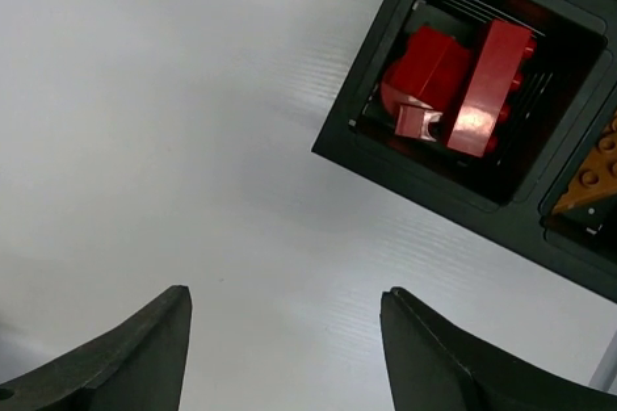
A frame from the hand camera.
Along the line the hand is pointing, how far ahead of the fingertips does the black container at (443, 189) lie?
A: 15.2 cm
B: 3.7 cm
C: 7.5 cm
Answer:
C
Measure the sideways offset of the black container at (443, 189) from the jaws.
A: left by 6.8 cm
B: right by 6.8 cm
Answer:
B
